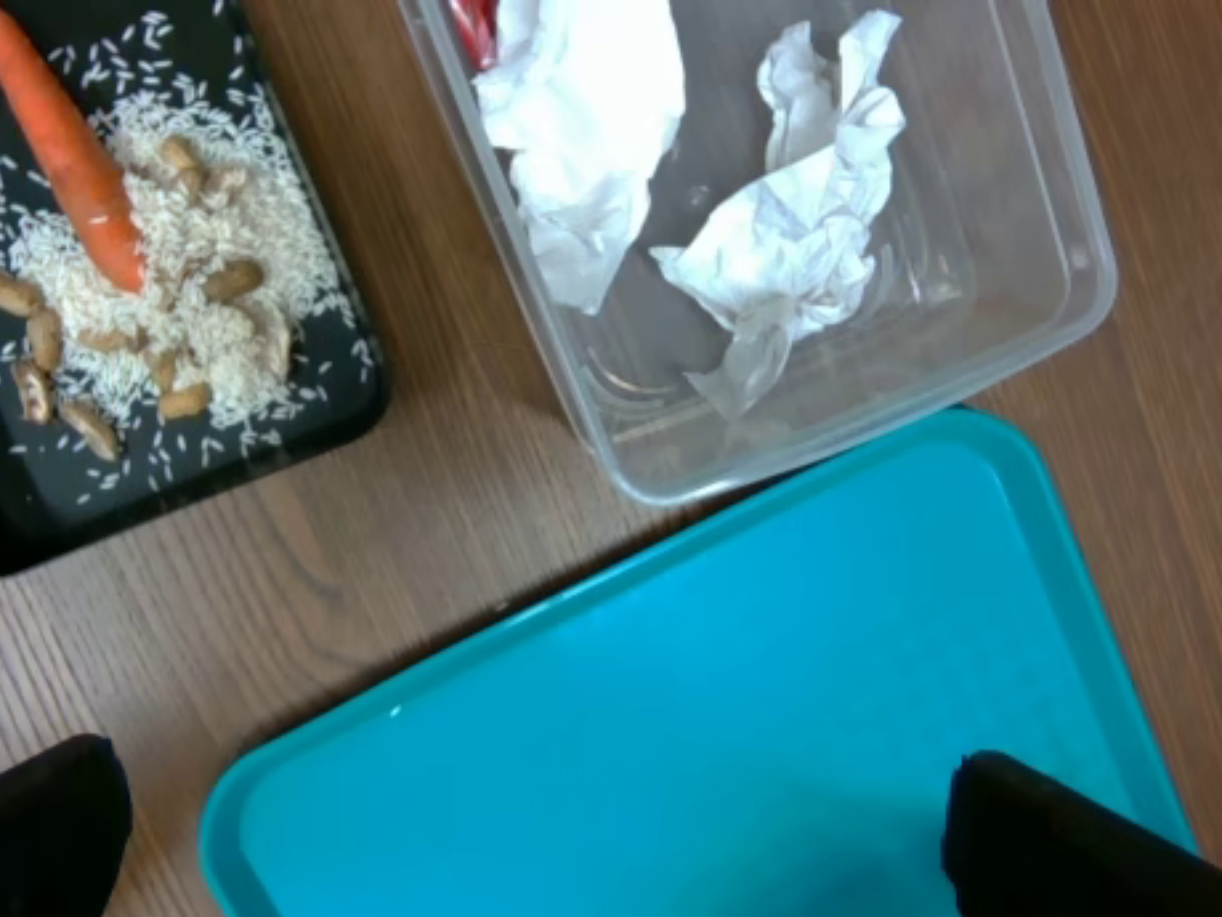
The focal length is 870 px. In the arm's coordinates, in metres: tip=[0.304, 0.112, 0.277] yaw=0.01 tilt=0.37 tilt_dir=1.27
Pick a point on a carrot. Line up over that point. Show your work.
Carrot: at (78, 168)
Spot straight below the gripper: (461, 488)
Error right in the picture ~ -0.145 m
Error up in the picture ~ 0.123 m
Picture right, in the arm's axes = (cos(yaw), sin(yaw)) = (cos(0.01), sin(0.01)) = (1.000, 0.010)
Picture up, in the arm's axes = (-sin(yaw), cos(yaw)) = (-0.010, 1.000)
Move = error right * picture right + error up * picture up = -0.145 * (1.000, 0.010) + 0.123 * (-0.010, 1.000) = (-0.146, 0.122) m
Goal = tip + move = (0.304, 0.112) + (-0.146, 0.122) = (0.158, 0.234) m
Length of the move = sqrt((-0.146)**2 + 0.122**2) = 0.190 m
Lined up already (within 0.02 m)? 0.190 >= 0.02, so no
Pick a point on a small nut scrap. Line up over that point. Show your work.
Small nut scrap: at (9, 293)
Spot straight below the gripper: (461, 488)
Error right in the picture ~ -0.181 m
Error up in the picture ~ 0.079 m
Picture right, in the arm's axes = (cos(yaw), sin(yaw)) = (cos(0.01), sin(0.01)) = (1.000, 0.010)
Picture up, in the arm's axes = (-sin(yaw), cos(yaw)) = (-0.010, 1.000)
Move = error right * picture right + error up * picture up = -0.181 * (1.000, 0.010) + 0.079 * (-0.010, 1.000) = (-0.182, 0.077) m
Goal = tip + move = (0.304, 0.112) + (-0.182, 0.077) = (0.122, 0.189) m
Length of the move = sqrt((-0.182)**2 + 0.077**2) = 0.198 m
Lined up already (within 0.02 m)? 0.198 >= 0.02, so no
